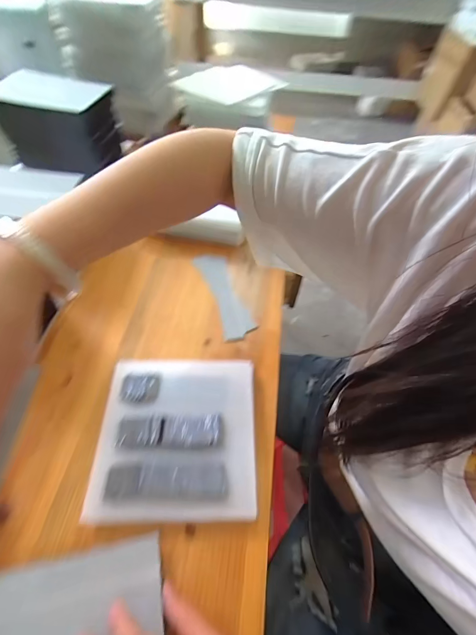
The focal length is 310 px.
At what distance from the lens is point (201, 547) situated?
28.1cm

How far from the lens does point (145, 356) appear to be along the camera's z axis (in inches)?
15.88

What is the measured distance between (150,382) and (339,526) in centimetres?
36.7

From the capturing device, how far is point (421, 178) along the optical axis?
0.697 ft

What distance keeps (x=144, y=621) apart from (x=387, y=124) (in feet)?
8.76

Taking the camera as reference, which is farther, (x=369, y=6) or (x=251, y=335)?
(x=369, y=6)

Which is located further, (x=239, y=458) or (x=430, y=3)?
(x=430, y=3)

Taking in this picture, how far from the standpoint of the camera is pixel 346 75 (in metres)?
1.83

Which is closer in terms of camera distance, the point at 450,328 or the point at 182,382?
the point at 450,328

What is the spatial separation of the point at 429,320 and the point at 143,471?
0.29 metres

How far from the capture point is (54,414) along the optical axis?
0.35 meters

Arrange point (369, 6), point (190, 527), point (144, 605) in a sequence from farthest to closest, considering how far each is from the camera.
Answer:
1. point (369, 6)
2. point (190, 527)
3. point (144, 605)

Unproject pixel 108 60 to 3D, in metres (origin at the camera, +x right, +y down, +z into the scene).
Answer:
(-0.243, -0.481, 0.580)

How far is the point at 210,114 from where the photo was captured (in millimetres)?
614

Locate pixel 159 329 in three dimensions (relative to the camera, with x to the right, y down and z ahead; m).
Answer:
(-0.107, 0.016, 0.425)

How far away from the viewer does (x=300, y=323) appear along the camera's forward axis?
1373 millimetres

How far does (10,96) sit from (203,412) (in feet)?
1.74

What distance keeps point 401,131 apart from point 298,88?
0.87 metres

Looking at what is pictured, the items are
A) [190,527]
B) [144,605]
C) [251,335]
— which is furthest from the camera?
[251,335]

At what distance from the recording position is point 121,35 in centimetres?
53.6

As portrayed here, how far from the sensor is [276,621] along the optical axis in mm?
446

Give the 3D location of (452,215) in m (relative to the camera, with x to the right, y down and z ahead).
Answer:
(0.140, -0.067, 0.203)

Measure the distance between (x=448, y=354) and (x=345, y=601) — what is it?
416 millimetres
